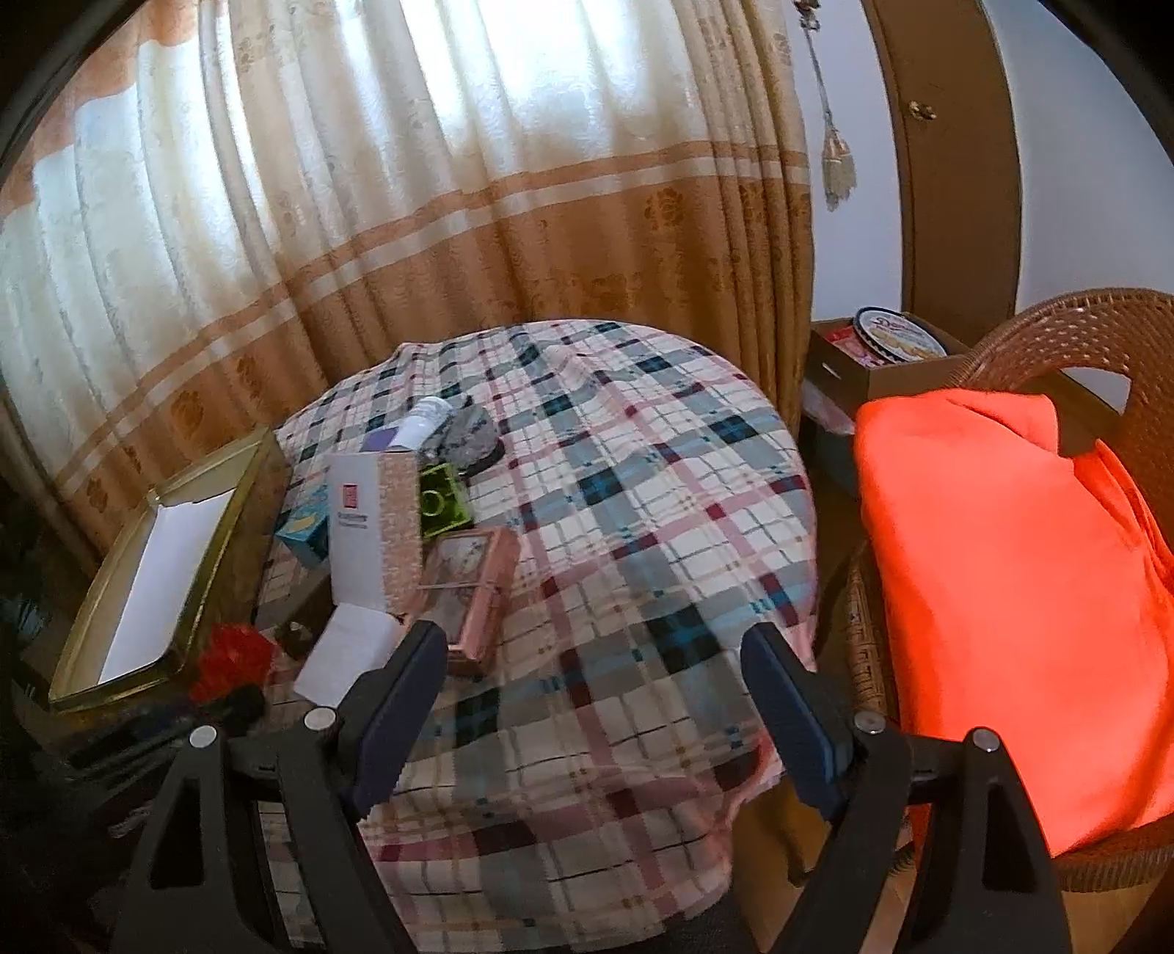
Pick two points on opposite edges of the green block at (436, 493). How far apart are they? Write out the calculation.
Real size ≈ 3.5 cm
Edges: (429, 466), (448, 532)
Apparent size = √((448 - 429)² + (532 - 466)²) = 69 px
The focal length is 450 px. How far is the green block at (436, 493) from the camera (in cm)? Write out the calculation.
Depth = focal length · real size / apparent size = 450 · 3.5 / 69 = 22.8 cm
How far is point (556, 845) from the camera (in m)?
0.11
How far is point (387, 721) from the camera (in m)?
0.07
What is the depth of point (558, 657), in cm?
16.1
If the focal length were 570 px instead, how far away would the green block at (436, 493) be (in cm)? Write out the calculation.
Depth = focal length · real size / apparent size = 570 · 3.5 / 69 = 28.9 cm
